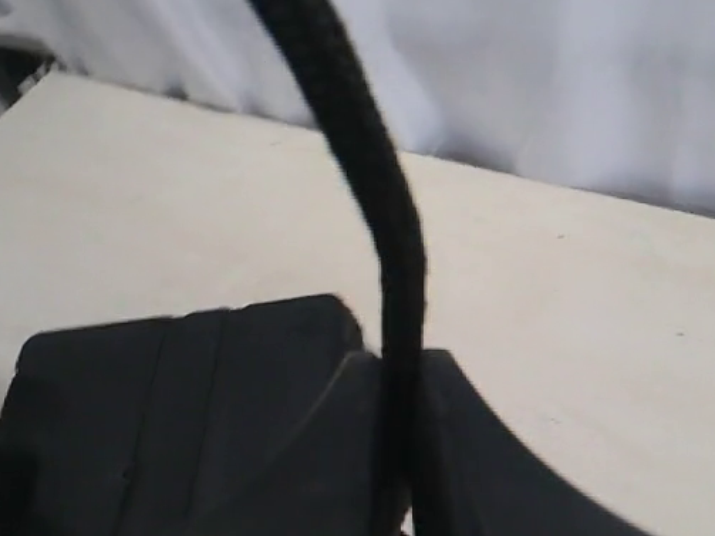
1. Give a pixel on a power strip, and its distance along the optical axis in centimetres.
I don't see the power strip anywhere in the frame.
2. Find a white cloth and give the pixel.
[563, 54]
